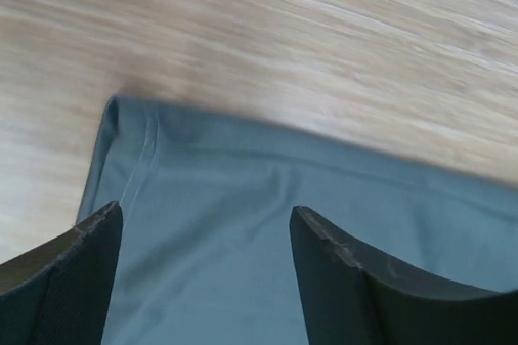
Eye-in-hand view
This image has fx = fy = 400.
Euclidean distance to the grey fabric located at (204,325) from fingertips: 13 cm
